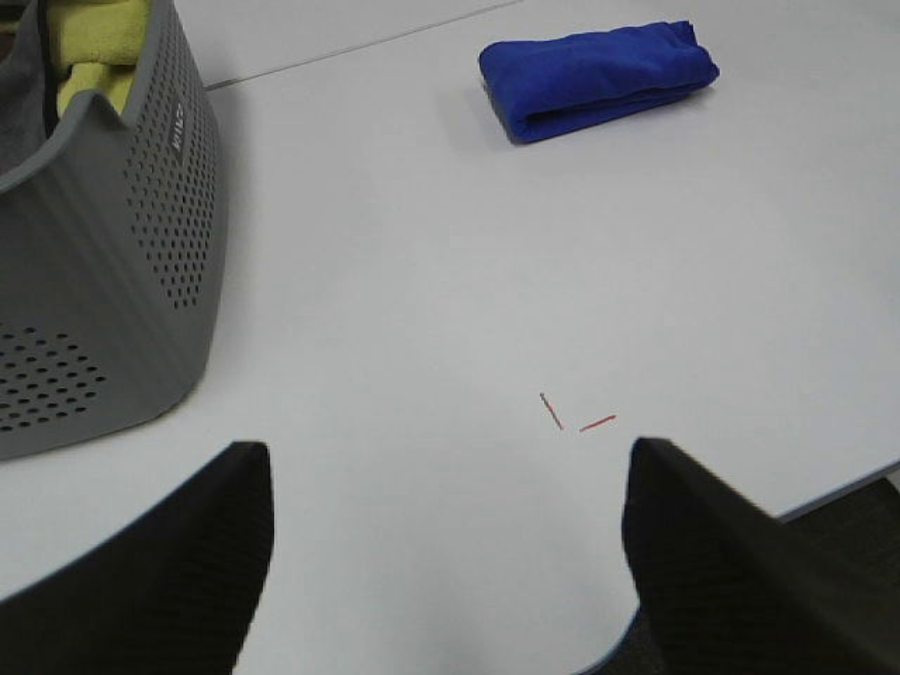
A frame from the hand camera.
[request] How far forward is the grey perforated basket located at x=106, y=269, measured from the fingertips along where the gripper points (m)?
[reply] approx. 0.225 meters
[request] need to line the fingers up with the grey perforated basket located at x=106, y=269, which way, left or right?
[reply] left
